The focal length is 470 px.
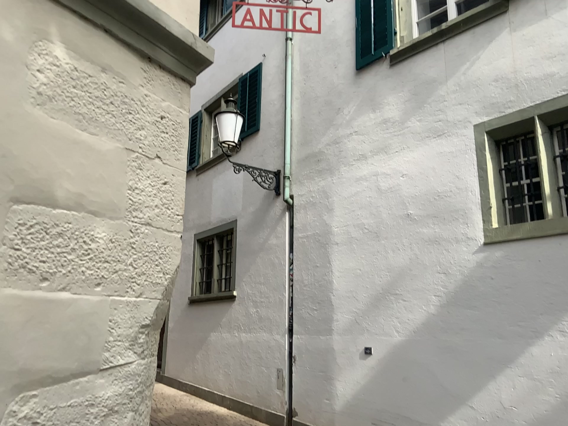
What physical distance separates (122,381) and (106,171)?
791mm

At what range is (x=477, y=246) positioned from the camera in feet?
15.6

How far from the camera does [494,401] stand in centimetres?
441

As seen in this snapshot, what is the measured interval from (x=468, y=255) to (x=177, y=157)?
3.65m

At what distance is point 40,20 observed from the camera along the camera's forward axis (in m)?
1.64

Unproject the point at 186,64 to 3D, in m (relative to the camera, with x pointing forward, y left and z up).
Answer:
(2.22, 0.44, 0.70)

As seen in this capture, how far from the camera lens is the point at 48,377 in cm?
153

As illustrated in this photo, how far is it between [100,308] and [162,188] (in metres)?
0.57

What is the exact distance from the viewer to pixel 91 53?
179 centimetres

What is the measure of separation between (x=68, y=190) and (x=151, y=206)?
0.37 m

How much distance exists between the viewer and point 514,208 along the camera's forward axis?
4.55m

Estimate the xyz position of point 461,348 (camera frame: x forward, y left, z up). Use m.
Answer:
(4.74, -1.83, -1.36)

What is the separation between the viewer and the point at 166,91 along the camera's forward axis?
6.95 ft

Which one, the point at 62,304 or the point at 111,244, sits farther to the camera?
the point at 111,244

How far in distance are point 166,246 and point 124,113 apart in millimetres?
571

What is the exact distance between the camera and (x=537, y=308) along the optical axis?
4.23 meters

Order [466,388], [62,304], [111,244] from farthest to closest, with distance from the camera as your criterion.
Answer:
[466,388] > [111,244] > [62,304]

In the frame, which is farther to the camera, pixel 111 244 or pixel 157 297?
pixel 157 297

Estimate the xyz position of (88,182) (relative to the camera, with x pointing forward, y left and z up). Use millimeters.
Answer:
(1723, 696, 114)

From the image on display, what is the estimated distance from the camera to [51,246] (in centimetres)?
158

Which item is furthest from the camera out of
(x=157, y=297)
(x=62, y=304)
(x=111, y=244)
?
(x=157, y=297)

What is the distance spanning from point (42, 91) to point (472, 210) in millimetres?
4266
